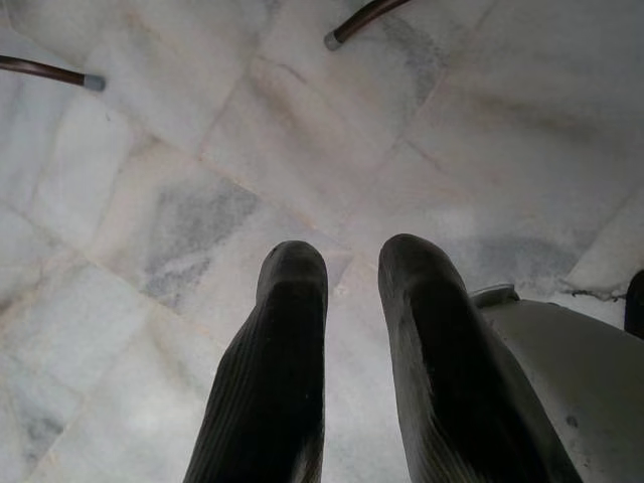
Q: Not the pixel distance, the real one: how far is the spot at pixel (159, 165) from the pale tiled floor near (151, 181)? No need to be exact. Spell it out.
A: thirty-one millimetres
Q: Which one is closer to the lens, the spot at pixel (97, 174) or the spot at pixel (607, 266), in this image?
A: the spot at pixel (607, 266)
Q: Distance, the spot at pixel (215, 75) to the spot at pixel (216, 98)? No need to be exact. Spell it out.
A: thirty-six millimetres
Q: What is the true 3D distance from the spot at pixel (454, 139) to the spot at pixel (97, 174)? No need to be exact. Spell it out.
A: five hundred ninety-nine millimetres
